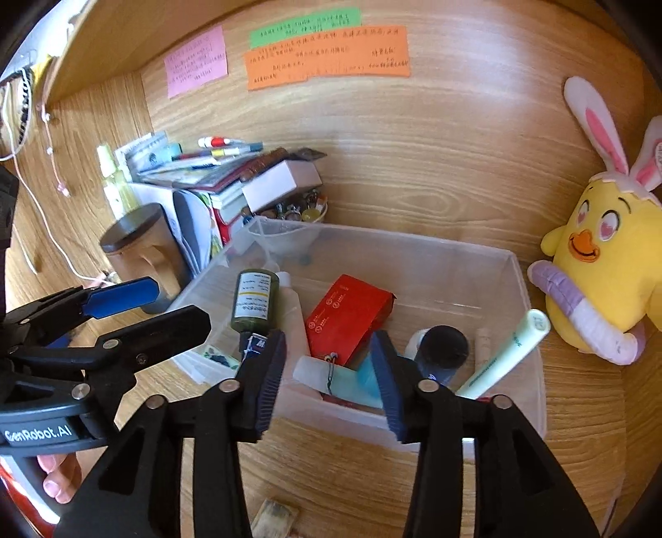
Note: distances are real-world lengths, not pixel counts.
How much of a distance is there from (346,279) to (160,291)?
0.21 metres

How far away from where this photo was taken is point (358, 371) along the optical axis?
180 millimetres

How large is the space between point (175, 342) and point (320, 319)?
0.14 metres

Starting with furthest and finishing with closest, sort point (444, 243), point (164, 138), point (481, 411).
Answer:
point (164, 138)
point (444, 243)
point (481, 411)

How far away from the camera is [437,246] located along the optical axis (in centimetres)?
20.6

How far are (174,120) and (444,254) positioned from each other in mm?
475

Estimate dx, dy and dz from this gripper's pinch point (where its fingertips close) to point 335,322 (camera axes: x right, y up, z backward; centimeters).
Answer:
(0.7, -0.4, -8.7)

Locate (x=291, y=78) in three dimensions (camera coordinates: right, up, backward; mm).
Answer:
(-43, 241, -244)

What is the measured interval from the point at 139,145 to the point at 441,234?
48.5cm

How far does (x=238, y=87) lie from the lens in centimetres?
27.0

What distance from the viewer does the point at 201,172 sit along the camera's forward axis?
0.25 metres

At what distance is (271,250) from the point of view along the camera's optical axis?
0.29 metres

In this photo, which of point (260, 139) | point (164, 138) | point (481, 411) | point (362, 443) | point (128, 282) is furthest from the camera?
point (164, 138)

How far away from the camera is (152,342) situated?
0.08 m

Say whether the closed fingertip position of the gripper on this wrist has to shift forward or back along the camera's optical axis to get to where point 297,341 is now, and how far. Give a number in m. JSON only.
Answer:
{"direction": "forward", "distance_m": 0.082}

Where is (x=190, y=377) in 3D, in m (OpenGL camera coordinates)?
(-0.131, -0.099, -0.208)

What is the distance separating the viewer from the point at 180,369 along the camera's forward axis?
215mm

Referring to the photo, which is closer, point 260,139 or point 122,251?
point 122,251

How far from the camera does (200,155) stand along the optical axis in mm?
304

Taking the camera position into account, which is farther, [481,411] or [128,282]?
[128,282]

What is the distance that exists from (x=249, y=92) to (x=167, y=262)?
9.76 inches

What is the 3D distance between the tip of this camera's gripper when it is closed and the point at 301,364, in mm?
66

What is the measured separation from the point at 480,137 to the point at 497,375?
0.24m

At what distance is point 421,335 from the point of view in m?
0.19

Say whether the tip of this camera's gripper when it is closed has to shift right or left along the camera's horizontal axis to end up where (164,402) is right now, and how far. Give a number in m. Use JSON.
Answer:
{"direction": "left", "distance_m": 0.053}

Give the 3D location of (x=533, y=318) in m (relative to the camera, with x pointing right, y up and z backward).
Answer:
(0.101, -0.021, -0.093)

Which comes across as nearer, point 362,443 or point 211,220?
point 362,443
